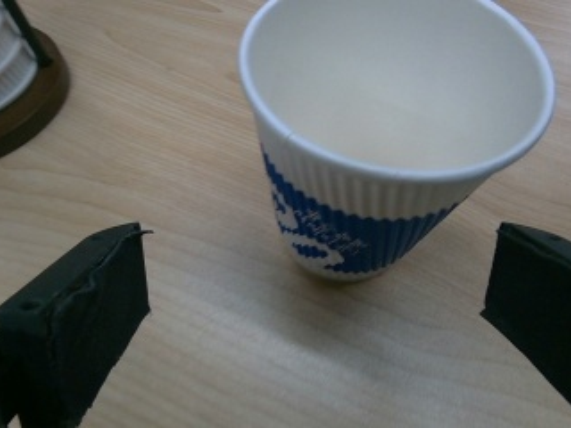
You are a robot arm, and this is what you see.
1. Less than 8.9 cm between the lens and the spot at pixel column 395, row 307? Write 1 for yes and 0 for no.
0
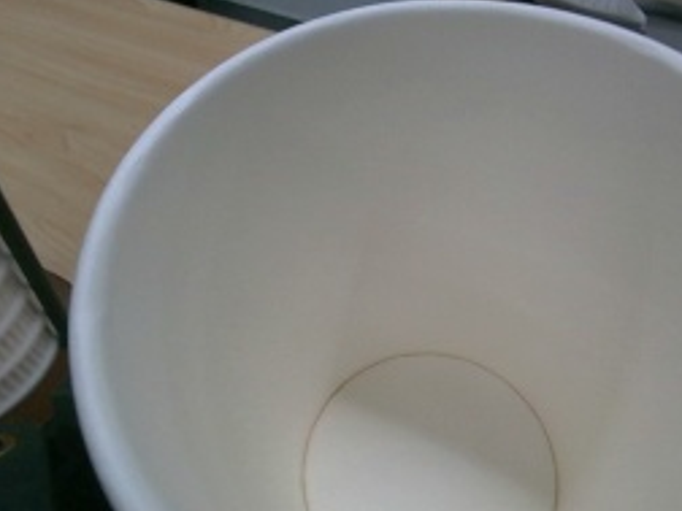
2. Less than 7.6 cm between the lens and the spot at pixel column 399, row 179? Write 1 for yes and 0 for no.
0
